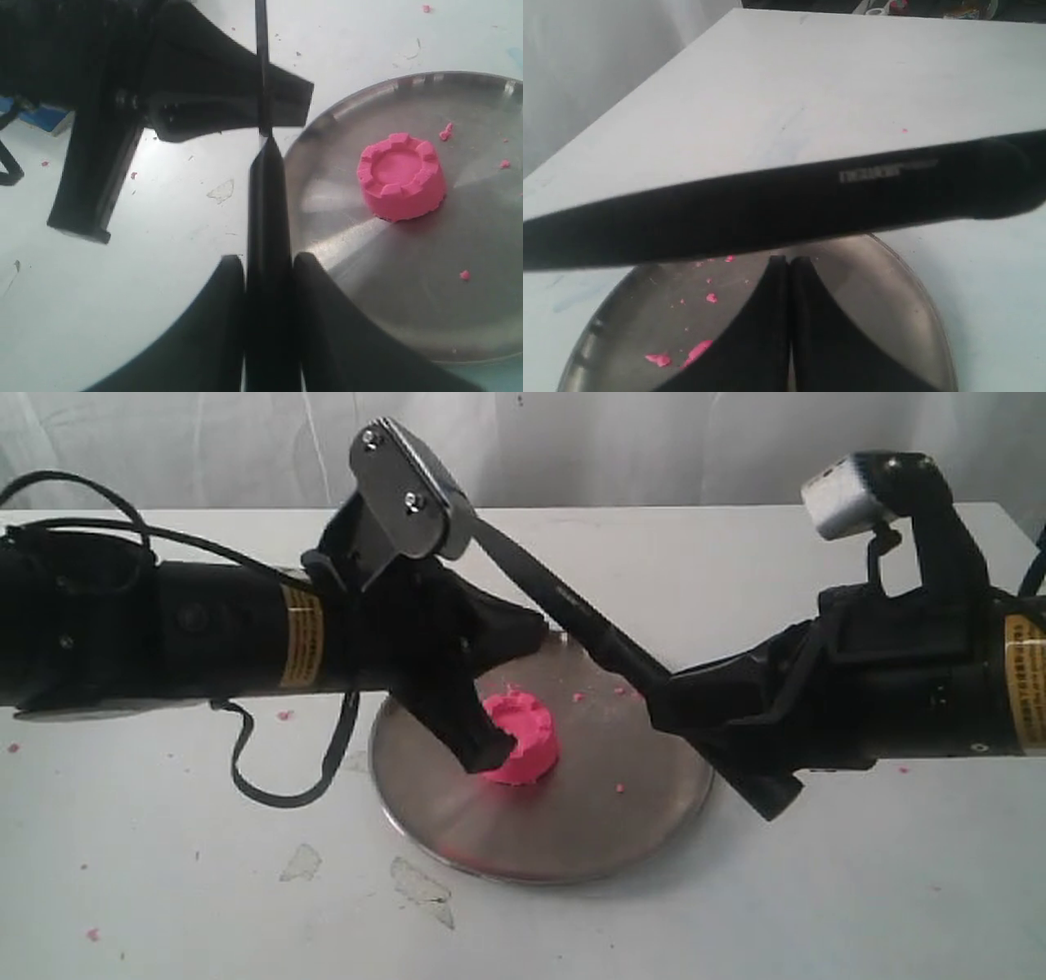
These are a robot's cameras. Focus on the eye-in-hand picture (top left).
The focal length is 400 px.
Quick check: the pink dough at (x=401, y=177) wider than 46 millimetres? Write 1 for yes and 0 for no.
1
distance from camera to the round steel plate at (x=458, y=310)? Reply in plain English.
The round steel plate at (x=458, y=310) sits about 283 millimetres away.
I'd like the distance from the camera to the black knife at (x=268, y=187). Reply in plain English.
It's about 119 millimetres away.
Estimate the camera's range to the pink dough at (x=401, y=177). Reply in plain English.
I'd say 327 millimetres.
